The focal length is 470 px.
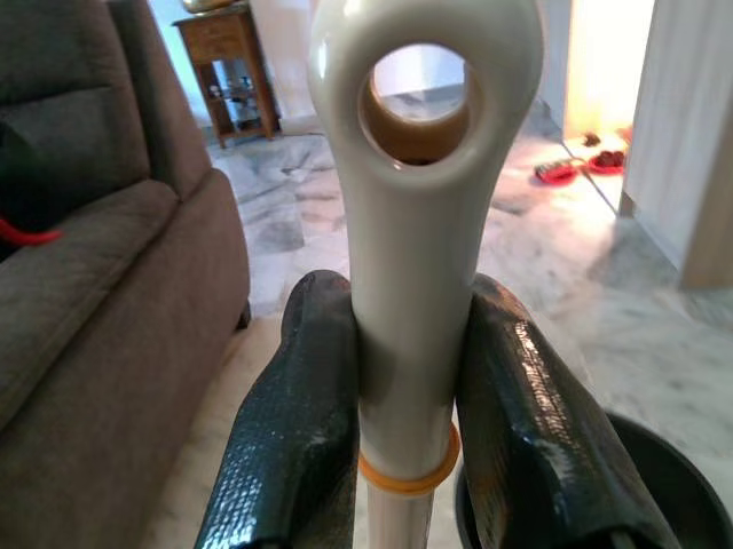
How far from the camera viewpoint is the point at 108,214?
0.785 m

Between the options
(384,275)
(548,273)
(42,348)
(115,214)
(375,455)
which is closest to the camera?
(384,275)

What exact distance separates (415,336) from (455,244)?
18mm

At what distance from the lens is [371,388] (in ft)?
0.281

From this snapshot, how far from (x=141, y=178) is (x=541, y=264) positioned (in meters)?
0.968

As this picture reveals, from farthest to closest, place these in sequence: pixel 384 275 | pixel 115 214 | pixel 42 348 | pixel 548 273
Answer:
1. pixel 548 273
2. pixel 115 214
3. pixel 42 348
4. pixel 384 275

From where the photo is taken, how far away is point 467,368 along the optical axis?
8.3 cm

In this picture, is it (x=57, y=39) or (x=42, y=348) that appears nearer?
(x=42, y=348)

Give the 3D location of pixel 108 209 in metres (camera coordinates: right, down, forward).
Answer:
(-0.449, -0.104, 0.794)

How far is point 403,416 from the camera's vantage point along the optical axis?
0.297ft

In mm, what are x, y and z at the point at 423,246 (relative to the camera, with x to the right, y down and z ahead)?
(7, -4, 66)

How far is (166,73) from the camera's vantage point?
0.906m

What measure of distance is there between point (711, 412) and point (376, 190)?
0.997 meters

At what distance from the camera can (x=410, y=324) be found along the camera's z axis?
0.245 ft

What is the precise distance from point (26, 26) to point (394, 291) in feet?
3.267

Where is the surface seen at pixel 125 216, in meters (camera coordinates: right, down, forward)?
(-0.416, -0.092, 0.788)

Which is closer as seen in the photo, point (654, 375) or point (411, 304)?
point (411, 304)

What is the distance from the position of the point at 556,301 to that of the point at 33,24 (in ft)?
3.809

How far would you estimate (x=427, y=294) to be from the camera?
0.072m

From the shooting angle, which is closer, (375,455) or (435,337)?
(435,337)

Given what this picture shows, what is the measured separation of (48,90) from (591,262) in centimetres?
123.4

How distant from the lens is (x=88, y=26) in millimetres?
800

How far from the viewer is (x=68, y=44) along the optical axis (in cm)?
79.1
